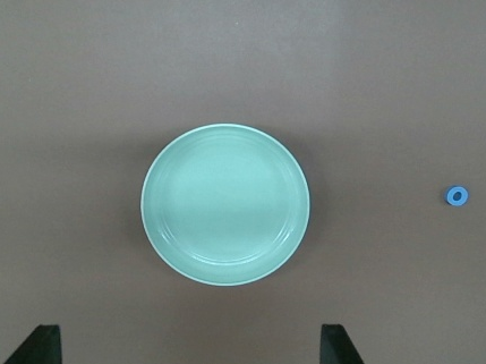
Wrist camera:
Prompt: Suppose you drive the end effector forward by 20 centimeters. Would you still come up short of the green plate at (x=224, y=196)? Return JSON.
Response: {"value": true}

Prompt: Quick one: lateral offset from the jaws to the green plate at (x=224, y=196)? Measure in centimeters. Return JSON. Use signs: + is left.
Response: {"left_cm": -1.6}

